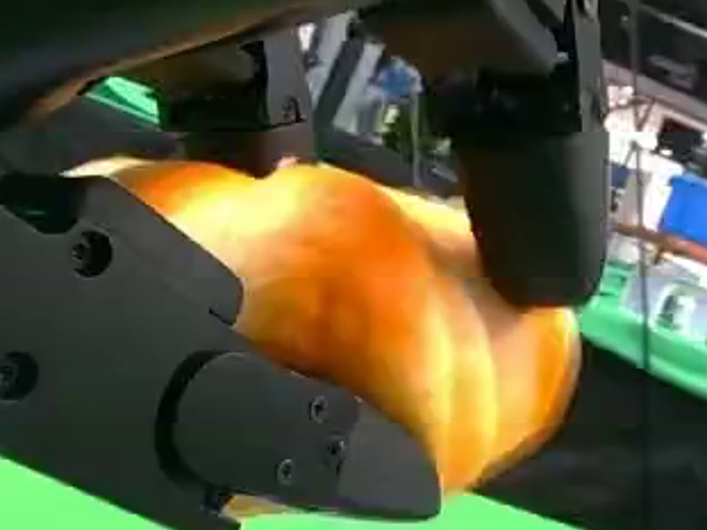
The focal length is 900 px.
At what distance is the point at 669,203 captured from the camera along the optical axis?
3.509 ft

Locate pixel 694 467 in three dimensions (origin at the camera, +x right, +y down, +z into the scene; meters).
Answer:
(0.363, 0.218, 0.934)

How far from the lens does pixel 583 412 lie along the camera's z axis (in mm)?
934

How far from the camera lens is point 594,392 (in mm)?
930

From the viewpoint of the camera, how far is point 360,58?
0.890 m

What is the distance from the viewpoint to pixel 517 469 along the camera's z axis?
0.949 meters

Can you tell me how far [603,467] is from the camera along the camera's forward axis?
94.1 centimetres

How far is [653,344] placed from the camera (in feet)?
3.025

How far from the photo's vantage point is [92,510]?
356 mm
